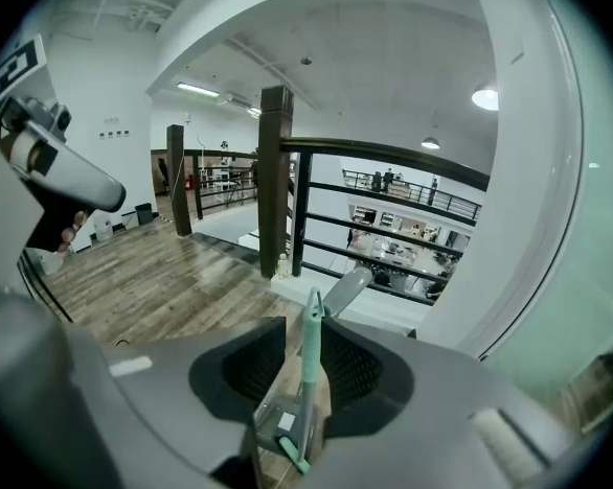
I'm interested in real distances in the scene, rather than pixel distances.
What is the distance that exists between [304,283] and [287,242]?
1.128 ft

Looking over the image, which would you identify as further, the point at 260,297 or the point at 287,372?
the point at 260,297

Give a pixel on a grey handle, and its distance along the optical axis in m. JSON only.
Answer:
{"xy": [346, 290], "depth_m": 0.184}

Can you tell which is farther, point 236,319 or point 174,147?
point 174,147

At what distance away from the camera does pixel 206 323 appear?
0.786 meters

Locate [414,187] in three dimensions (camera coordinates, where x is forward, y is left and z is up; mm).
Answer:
(4763, -3825, 2001)

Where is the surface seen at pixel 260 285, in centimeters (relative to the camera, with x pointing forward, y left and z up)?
(114.0, 34.0, -31.0)

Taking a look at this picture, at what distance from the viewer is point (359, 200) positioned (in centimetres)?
555.9

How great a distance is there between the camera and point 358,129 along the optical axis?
4124 millimetres

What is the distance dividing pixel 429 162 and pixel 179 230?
7.795 feet

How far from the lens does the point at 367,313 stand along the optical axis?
2.817 ft

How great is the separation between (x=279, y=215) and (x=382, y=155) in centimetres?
67.0

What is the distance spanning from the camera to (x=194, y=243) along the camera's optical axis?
1555 millimetres

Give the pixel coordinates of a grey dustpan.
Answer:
(280, 424)

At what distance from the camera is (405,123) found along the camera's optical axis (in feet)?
11.081

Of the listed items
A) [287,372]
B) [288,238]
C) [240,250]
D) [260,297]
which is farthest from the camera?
[240,250]

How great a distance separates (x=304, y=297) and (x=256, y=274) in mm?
483

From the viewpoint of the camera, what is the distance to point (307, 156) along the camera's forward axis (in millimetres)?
777

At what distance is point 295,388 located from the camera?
1.867ft
